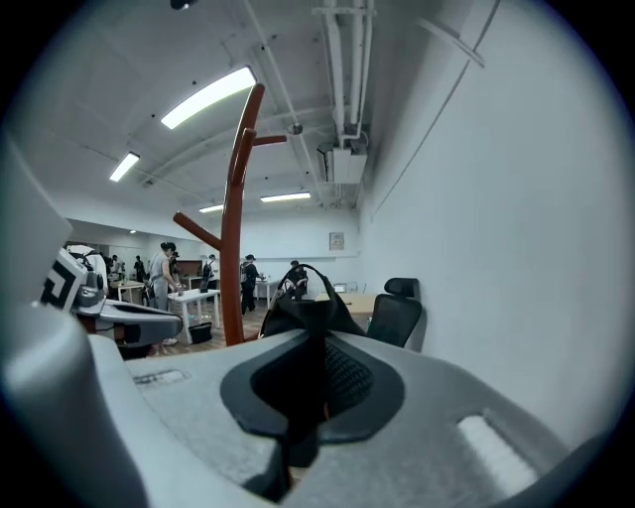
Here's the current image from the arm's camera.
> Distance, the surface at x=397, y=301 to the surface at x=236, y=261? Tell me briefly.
Around 50.2 in, point to point.
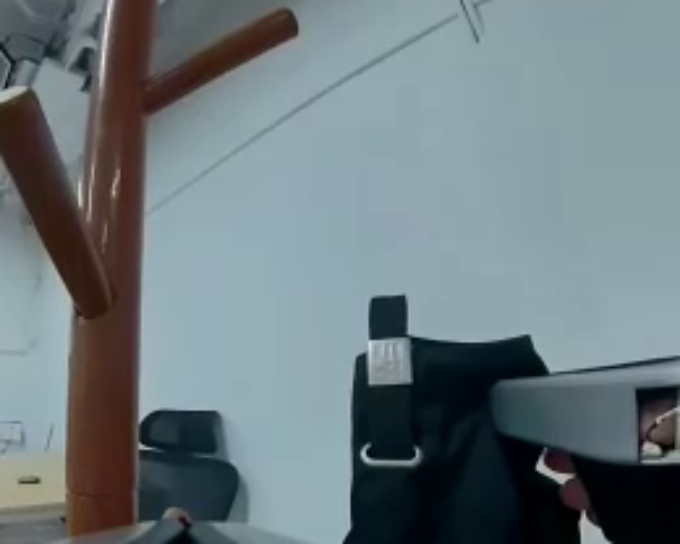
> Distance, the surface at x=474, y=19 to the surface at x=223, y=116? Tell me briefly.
Around 42.9 in, point to point.
